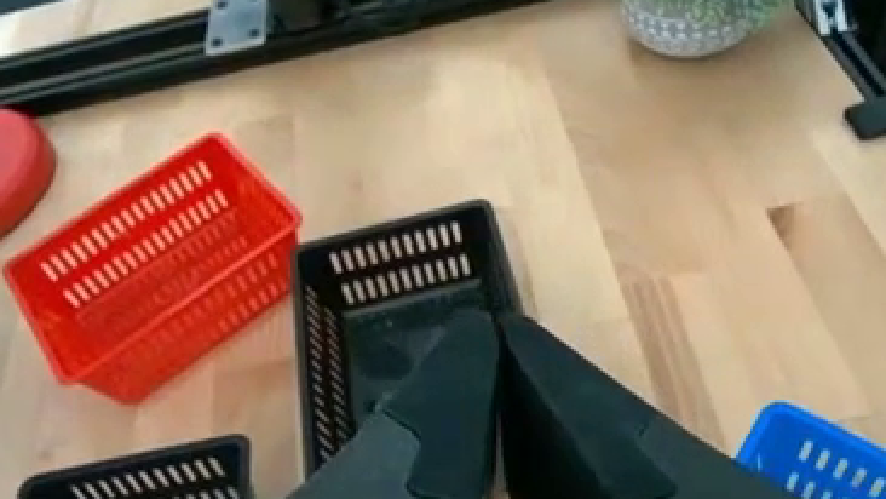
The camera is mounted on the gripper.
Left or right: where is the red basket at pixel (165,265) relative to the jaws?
Left.
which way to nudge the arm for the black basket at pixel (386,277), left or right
Left.
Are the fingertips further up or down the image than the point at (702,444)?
Up.
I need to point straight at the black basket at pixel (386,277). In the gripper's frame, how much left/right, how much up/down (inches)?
Left: 1.4 inches / down: 4.9 inches.
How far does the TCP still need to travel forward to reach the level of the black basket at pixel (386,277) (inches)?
12.1 inches.
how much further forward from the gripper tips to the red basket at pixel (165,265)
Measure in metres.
0.371 metres.
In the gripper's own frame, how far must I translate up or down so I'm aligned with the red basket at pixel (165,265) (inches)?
Down: 5.7 inches.
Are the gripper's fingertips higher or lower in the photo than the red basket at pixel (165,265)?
Lower.
